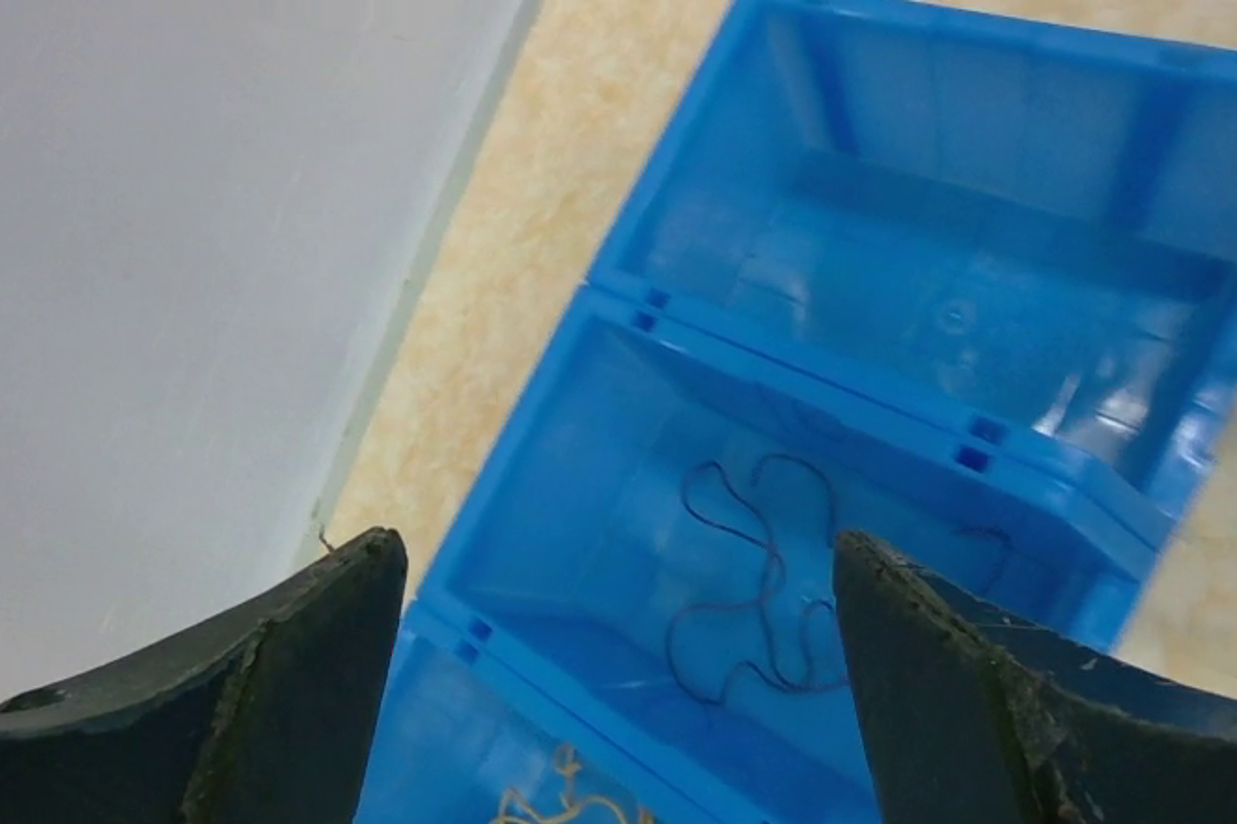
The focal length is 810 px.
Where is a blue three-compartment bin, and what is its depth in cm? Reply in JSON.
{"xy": [961, 243], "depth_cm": 39.3}
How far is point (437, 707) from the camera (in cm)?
36.5
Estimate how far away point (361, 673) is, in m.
0.123
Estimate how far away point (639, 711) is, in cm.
31.0
